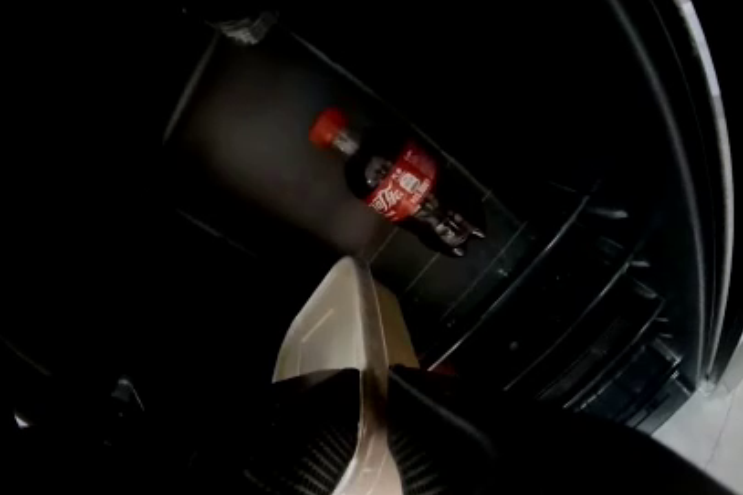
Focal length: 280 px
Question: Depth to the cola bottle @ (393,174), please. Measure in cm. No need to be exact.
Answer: 19 cm

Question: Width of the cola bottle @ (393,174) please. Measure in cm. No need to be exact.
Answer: 6 cm

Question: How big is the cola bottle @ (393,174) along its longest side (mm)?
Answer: 155 mm

